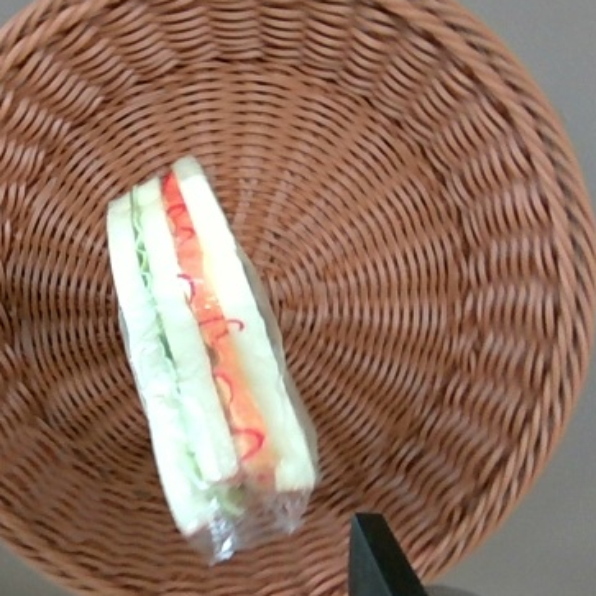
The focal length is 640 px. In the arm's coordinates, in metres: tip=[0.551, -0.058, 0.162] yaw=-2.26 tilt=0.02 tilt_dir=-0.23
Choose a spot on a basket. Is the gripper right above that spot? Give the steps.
Basket: at (391, 161)
Spot straight below the gripper: (178, 456)
Gap right in the picture ≈ 0.093 m
Gap up in the picture ≈ 0.104 m
Picture right, in the arm's axes = (cos(yaw), sin(yaw)) = (cos(-2.26), sin(-2.26)) = (-0.636, -0.772)
Picture up, in the arm's axes = (-sin(yaw), cos(yaw)) = (0.772, -0.636)
Move = gap right × picture right + gap up × picture up = 0.093 × (-0.636, -0.772) + 0.104 × (0.772, -0.636) = (0.021, -0.138) m
Goal = tip + move = (0.551, -0.058) + (0.021, -0.138) = (0.572, -0.196) m
Length of the move = √(0.021² + (-0.138)²) = 0.140 m
Lined up (within 0.02 m)? 0.140 ≥ 0.02, so no
